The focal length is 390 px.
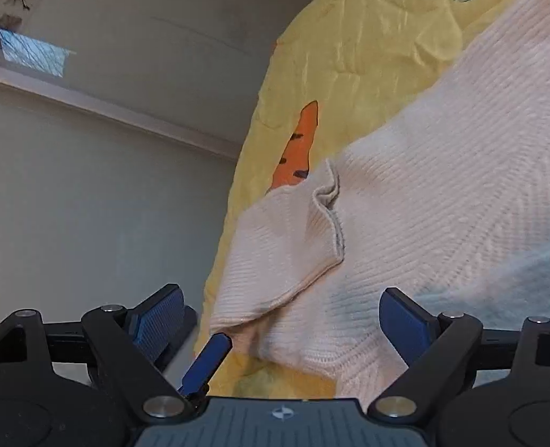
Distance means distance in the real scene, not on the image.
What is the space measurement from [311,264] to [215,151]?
0.62 meters

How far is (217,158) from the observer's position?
87.8cm

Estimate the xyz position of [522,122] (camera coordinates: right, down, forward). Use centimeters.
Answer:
(10.9, -4.3, 14.6)

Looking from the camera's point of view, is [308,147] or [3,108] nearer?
[308,147]

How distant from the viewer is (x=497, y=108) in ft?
0.53

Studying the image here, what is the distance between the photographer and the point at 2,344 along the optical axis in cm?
7.1

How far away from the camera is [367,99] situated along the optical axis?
0.934 ft

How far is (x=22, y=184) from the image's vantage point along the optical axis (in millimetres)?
688

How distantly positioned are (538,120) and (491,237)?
0.181ft

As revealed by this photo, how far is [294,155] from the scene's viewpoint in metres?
0.38

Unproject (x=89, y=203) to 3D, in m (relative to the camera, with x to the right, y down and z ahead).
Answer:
(-0.380, -0.036, 0.749)

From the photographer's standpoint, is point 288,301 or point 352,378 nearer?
point 352,378

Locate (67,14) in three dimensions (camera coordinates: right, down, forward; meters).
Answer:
(-0.492, -0.483, 0.742)

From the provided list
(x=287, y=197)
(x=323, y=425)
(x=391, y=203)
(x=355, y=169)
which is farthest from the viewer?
(x=287, y=197)

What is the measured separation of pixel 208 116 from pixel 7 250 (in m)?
0.53

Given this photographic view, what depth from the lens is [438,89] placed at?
206mm

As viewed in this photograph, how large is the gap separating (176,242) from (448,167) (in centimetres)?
70.4

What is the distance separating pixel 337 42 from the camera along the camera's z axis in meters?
0.37

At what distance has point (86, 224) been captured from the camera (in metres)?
0.74

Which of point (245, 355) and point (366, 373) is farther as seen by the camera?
point (245, 355)

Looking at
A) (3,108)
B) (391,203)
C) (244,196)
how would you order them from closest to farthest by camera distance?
(391,203), (244,196), (3,108)

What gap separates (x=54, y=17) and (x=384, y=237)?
907 mm

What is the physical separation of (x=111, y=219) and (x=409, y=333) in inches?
29.90
